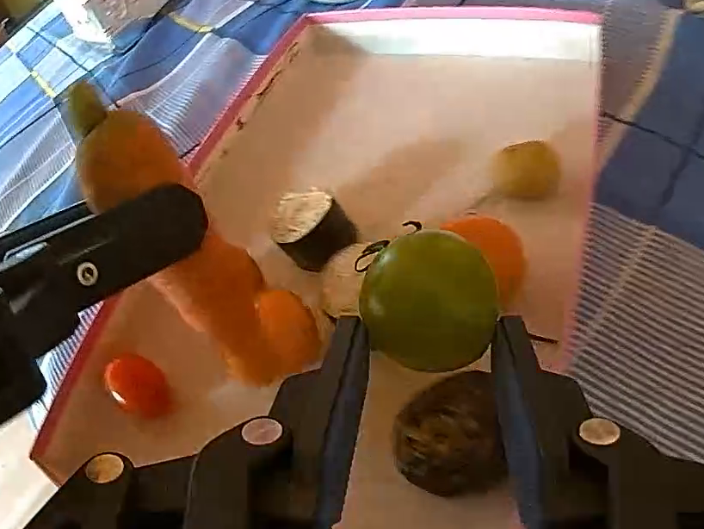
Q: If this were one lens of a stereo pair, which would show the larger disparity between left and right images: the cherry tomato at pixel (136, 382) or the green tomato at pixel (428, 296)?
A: the green tomato
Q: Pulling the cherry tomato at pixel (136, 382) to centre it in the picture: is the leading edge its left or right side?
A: right
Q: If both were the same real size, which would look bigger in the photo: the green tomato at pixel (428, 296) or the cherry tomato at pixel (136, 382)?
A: the green tomato
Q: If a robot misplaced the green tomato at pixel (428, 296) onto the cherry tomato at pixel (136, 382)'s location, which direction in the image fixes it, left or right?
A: right
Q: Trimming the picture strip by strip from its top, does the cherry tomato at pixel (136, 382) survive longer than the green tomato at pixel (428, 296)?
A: yes
